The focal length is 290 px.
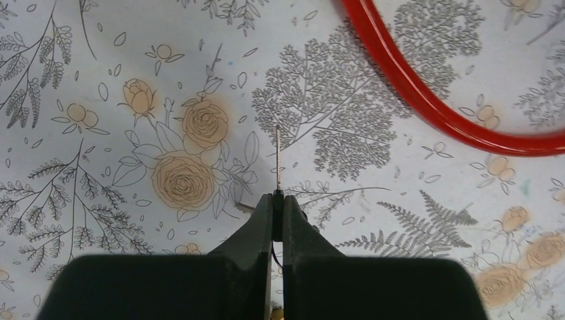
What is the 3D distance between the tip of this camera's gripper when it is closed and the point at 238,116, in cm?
5.4

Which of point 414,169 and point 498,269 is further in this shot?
point 498,269

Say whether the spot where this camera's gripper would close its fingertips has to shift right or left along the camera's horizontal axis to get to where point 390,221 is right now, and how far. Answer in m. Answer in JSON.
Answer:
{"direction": "right", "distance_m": 0.073}

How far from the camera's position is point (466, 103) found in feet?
0.543

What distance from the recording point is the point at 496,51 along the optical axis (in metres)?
0.156

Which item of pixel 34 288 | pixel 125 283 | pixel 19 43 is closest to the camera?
pixel 125 283

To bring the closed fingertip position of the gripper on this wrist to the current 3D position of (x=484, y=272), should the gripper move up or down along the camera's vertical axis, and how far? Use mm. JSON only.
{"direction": "down", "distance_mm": 61}

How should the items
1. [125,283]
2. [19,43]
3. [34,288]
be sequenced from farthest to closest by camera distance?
[34,288]
[19,43]
[125,283]

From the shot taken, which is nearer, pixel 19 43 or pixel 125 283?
pixel 125 283

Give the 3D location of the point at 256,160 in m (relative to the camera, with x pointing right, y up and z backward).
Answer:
(-0.017, 0.002, -0.175)

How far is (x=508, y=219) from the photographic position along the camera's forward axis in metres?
0.193

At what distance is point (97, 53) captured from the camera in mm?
153

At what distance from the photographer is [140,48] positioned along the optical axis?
153 millimetres

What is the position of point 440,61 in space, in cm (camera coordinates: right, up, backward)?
(8.7, 5.6, -15.8)

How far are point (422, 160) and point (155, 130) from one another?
0.163m

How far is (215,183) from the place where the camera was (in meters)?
0.180

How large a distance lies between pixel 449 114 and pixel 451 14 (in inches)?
2.06

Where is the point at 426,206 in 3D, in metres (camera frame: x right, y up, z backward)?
(0.094, -0.029, -0.188)

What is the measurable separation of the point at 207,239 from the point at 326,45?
14.2cm

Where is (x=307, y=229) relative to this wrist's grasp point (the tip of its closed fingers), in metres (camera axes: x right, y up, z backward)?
(0.010, -0.004, 0.052)

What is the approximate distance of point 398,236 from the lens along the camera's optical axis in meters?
0.195

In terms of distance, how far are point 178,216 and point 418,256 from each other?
0.548 ft

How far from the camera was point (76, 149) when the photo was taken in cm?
17.1

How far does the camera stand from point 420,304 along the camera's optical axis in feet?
0.101

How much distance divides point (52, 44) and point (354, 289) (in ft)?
0.635

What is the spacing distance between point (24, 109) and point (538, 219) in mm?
331

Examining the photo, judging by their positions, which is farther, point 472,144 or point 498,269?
point 498,269
